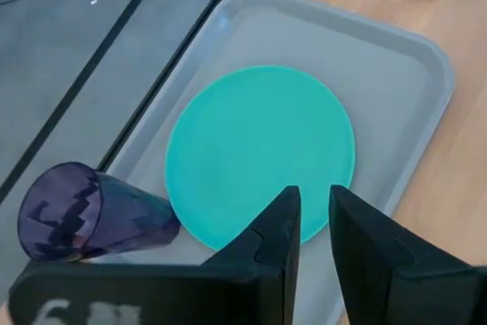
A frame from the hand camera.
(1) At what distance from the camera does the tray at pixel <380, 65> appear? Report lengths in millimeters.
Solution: Around 436 millimeters
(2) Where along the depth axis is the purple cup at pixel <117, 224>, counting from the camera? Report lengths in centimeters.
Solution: Around 31.5 centimeters
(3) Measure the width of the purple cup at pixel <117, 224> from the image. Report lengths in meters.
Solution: Around 0.084 meters
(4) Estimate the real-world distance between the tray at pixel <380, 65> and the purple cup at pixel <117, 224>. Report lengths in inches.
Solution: Around 14.3 inches
